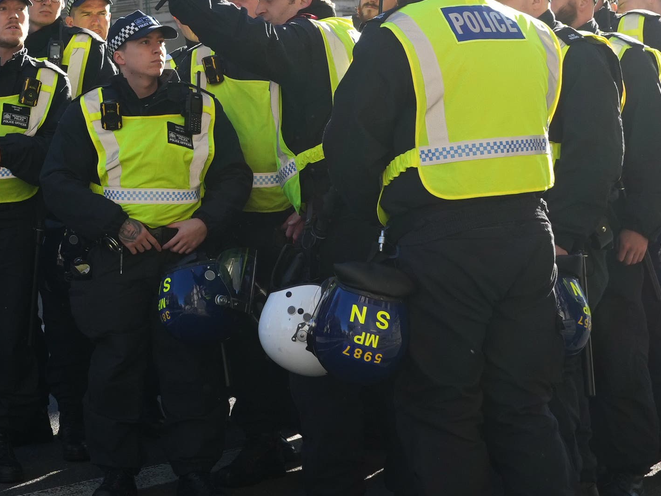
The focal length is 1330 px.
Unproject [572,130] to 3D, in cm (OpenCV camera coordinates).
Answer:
(89, -43, 482)

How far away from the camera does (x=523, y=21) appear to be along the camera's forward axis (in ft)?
14.1

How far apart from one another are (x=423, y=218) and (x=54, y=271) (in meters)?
2.74

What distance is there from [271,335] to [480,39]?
1272 millimetres

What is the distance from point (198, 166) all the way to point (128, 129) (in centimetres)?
33

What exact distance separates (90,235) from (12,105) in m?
0.96

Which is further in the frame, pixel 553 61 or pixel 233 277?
pixel 233 277

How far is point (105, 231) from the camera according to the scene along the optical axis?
5.42m

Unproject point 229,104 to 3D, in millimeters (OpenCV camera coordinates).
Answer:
(-458, -653, 6053)

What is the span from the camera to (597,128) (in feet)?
15.8

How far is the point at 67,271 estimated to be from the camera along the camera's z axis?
5.58 m

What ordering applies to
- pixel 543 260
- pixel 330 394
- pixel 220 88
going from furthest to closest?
pixel 220 88, pixel 330 394, pixel 543 260

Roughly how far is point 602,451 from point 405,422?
4.53 ft

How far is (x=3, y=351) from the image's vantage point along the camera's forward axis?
6064 millimetres

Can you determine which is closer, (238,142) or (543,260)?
(543,260)

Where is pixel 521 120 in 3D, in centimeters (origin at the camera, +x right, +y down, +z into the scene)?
(61, -41, 418)

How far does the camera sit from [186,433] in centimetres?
549

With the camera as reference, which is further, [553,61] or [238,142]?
[238,142]

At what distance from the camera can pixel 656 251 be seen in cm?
551

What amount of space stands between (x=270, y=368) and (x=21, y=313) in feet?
3.76

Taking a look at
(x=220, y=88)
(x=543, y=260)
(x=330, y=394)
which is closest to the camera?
(x=543, y=260)

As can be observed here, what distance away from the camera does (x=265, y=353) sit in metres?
5.72

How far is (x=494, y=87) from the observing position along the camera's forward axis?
4.14m
